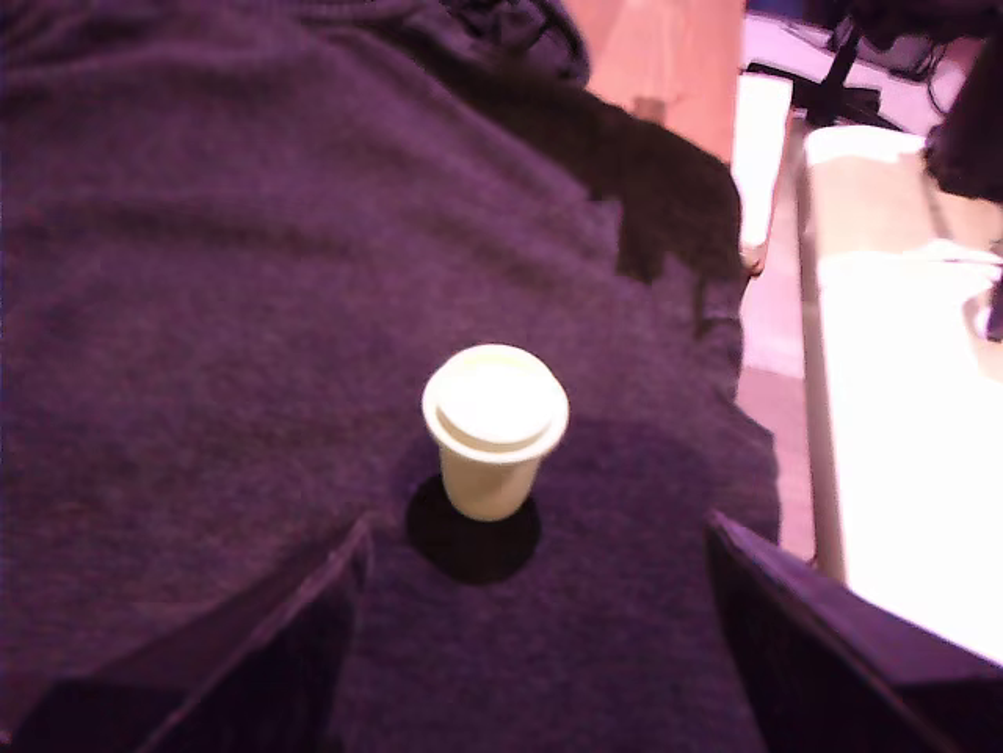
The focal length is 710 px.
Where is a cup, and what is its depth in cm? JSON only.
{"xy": [492, 400], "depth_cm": 17.5}
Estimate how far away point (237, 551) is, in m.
0.183
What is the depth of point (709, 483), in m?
0.211
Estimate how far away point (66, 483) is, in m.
0.190
